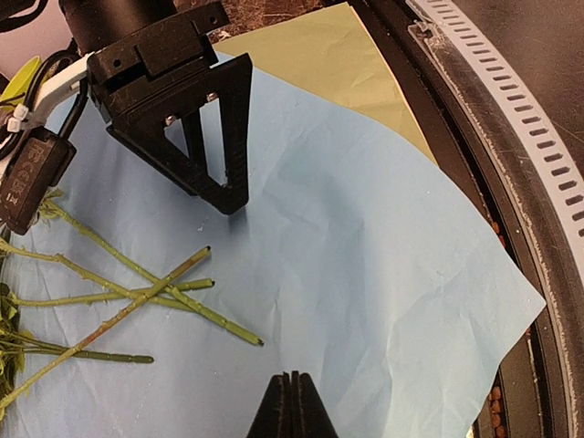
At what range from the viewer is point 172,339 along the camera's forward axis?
0.178 m

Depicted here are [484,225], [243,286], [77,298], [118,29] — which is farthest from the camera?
[77,298]

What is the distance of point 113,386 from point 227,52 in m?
0.302

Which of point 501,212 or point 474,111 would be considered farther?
point 474,111

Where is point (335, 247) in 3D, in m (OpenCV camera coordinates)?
(0.029, 0.015, 0.174)

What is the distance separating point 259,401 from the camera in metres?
0.152

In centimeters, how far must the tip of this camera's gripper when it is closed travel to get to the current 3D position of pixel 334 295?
7.8

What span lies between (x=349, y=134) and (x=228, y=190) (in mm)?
86

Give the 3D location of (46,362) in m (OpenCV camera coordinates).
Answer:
(-0.204, 0.122, 0.194)

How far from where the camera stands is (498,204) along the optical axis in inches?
6.24

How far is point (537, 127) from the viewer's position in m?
0.165

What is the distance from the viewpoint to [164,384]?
0.168 meters

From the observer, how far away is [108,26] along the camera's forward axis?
10.9cm

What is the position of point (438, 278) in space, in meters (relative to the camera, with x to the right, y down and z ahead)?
(0.081, 0.031, 0.149)

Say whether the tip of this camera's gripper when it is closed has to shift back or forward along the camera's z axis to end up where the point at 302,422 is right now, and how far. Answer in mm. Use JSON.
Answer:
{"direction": "back", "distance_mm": 27}

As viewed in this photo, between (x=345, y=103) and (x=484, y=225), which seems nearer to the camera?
(x=484, y=225)

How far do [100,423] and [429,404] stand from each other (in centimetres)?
21.5

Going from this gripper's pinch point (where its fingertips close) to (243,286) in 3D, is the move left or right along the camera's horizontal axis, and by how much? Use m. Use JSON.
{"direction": "left", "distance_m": 0.026}

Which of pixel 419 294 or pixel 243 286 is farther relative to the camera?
pixel 243 286

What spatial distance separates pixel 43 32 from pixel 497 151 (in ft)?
2.679

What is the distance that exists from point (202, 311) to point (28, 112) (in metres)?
0.141

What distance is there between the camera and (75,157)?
0.276 meters

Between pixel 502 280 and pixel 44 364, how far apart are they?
1.124ft

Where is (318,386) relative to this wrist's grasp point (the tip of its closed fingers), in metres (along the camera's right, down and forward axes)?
(0.015, 0.033, 0.056)

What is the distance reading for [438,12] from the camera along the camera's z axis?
0.748ft

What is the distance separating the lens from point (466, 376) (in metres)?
0.129

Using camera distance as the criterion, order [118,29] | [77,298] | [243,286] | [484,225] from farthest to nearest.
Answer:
1. [77,298]
2. [243,286]
3. [484,225]
4. [118,29]
